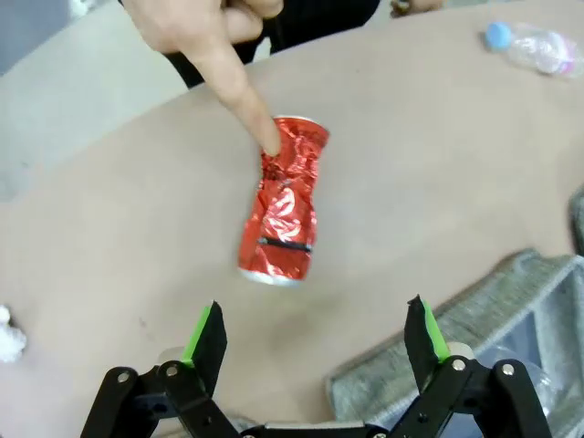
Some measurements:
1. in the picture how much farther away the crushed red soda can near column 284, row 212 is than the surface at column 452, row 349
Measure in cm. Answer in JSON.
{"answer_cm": 12.8}
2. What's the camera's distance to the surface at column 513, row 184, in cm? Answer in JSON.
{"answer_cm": 30.4}
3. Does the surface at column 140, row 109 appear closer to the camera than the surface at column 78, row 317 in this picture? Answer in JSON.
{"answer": false}
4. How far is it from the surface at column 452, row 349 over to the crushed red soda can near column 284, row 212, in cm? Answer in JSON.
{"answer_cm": 15.4}
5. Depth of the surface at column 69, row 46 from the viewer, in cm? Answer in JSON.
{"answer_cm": 108.2}
